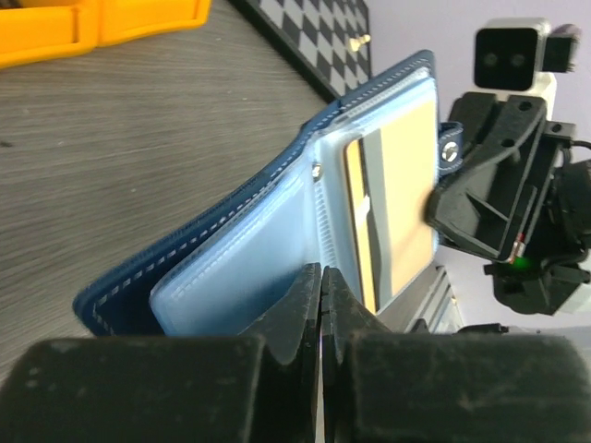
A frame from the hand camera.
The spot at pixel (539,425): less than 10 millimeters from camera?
No.
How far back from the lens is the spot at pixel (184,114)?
About 14.0 inches.
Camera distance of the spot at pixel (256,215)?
About 4.6 inches.
